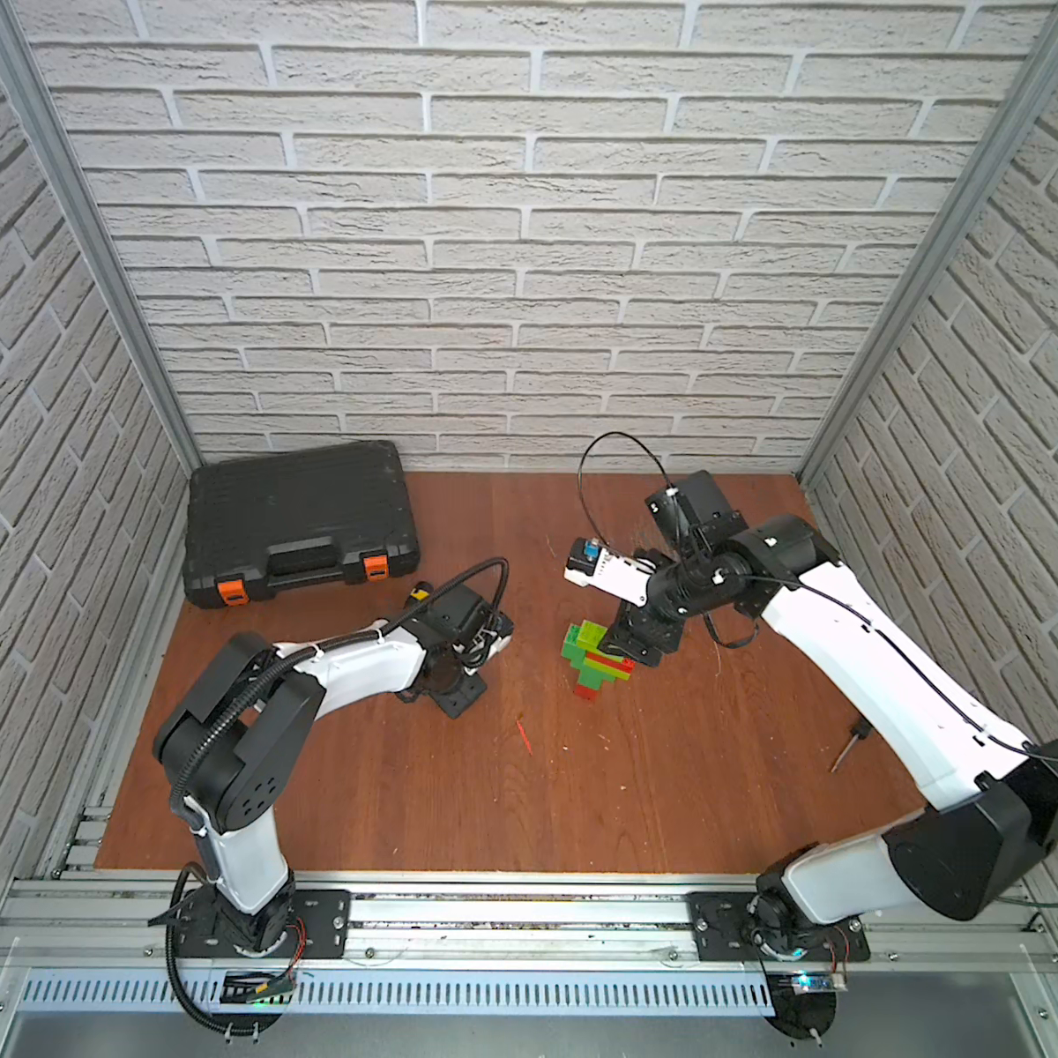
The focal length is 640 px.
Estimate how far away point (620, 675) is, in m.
0.85
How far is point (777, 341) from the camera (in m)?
1.06
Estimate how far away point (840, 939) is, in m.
0.73
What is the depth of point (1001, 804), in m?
0.40
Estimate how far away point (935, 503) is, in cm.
93.2
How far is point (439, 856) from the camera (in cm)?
80.8
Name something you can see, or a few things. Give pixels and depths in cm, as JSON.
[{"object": "black plastic tool case", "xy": [265, 527], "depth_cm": 104.6}]
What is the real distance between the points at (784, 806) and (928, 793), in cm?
45.2
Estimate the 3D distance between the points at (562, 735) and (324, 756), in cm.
33.6
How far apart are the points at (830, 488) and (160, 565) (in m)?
1.25
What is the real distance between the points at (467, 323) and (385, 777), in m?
0.70
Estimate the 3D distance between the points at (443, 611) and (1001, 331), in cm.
79.5
